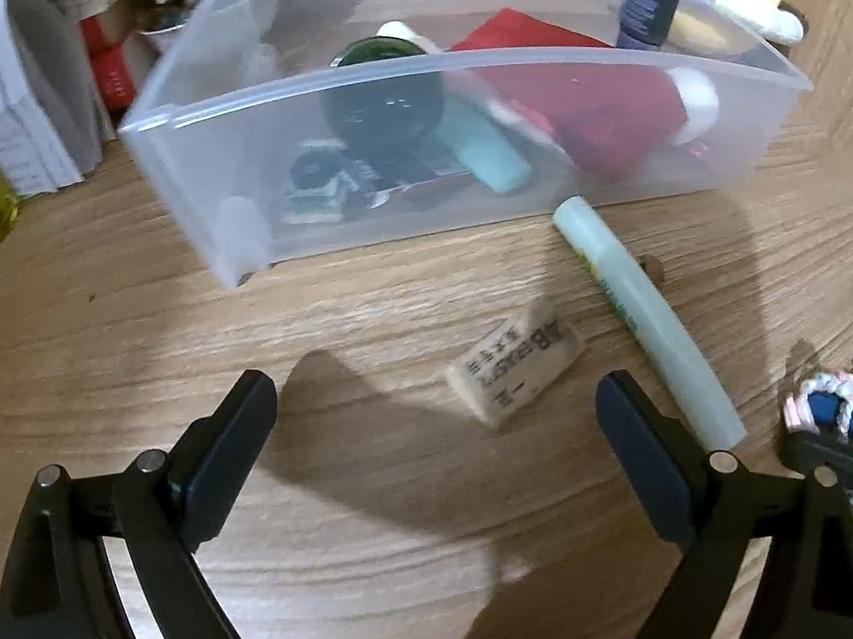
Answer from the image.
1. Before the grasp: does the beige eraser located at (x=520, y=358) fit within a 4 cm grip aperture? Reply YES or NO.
YES
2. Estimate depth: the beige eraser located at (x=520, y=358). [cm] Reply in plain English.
The estimated depth of the beige eraser located at (x=520, y=358) from the camera is 11.7 cm.
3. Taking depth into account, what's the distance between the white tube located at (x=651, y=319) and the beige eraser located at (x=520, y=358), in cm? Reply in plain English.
The segment joining the white tube located at (x=651, y=319) and the beige eraser located at (x=520, y=358) has a length of 4.7 cm.
